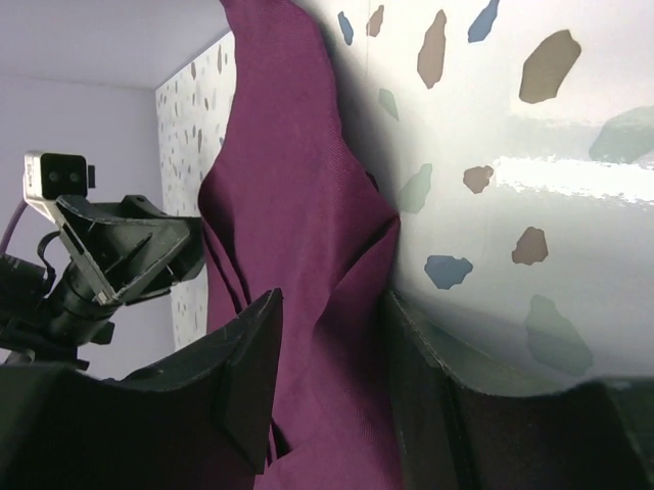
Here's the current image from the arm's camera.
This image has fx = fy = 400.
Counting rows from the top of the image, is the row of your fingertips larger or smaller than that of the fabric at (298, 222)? larger
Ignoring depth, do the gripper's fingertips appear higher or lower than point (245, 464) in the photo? higher
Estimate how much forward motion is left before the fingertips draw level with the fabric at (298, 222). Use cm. about 5.6 cm
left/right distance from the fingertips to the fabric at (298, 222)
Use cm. 1.7 cm left
